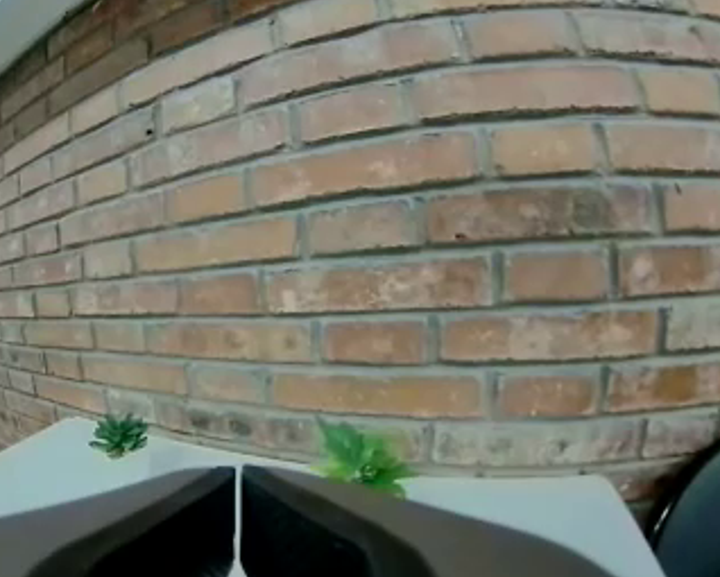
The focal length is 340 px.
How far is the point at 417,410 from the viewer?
36.2 cm

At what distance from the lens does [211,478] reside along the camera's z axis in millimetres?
88

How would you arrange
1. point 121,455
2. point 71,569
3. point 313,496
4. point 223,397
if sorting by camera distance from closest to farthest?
point 71,569 < point 313,496 < point 121,455 < point 223,397

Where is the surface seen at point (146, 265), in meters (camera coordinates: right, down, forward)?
(-0.273, -0.032, 0.381)

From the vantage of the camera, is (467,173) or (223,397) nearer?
(467,173)

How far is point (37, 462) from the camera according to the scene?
0.980 feet

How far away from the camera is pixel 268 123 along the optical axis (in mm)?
341

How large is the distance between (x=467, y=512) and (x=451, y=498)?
0.024 meters

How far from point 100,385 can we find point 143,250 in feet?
0.833

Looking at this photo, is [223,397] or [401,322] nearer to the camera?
[401,322]

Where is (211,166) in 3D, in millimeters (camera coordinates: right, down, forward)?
(-163, -145, 356)

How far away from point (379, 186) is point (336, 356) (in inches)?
7.04

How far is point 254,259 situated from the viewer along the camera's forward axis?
36.3 centimetres

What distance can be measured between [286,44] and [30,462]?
2.117ft

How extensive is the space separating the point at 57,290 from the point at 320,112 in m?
0.497

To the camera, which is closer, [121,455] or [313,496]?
[313,496]

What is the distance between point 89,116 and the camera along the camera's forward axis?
362 mm

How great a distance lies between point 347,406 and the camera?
1.218 feet

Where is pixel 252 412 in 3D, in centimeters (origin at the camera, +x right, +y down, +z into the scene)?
(-12.5, 15.4, 38.9)

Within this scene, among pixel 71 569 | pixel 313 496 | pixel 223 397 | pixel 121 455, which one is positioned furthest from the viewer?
pixel 223 397

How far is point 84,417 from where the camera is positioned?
440 millimetres

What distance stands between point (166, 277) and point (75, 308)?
206mm

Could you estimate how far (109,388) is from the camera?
421 mm
